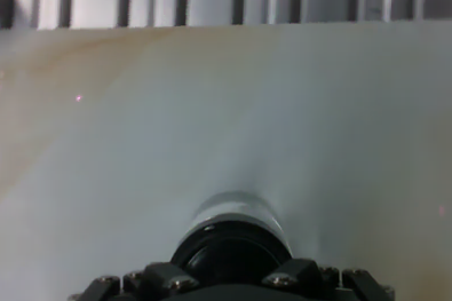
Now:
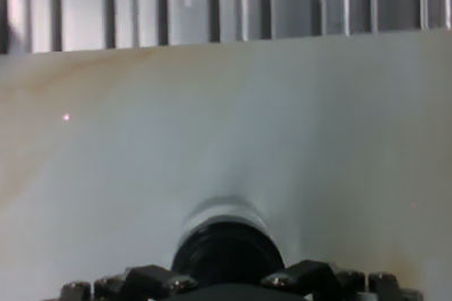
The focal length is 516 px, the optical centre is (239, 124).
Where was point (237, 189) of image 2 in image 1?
[246, 183]
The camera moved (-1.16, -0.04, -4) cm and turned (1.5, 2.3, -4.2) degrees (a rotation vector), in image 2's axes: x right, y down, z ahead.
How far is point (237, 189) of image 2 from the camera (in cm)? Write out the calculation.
Match in image 1: (246, 183)
Lens distortion: small
Corrected for the turn = (246, 183) rotated by (-1.5, -2.3, 4.2) degrees = (220, 196)
Parallax in x = 220 - 237 = -17 px
Pixels from centre = 220 - 239 = -19 px
Depth = (focal length · move right - pixels from centre · move ahead) / parallax = (516 · (-1.16) - (-19) · (-4)) / (-17) = (-598.56 - 76) / (-17) = -674.56 / (-17) = 39.7 cm
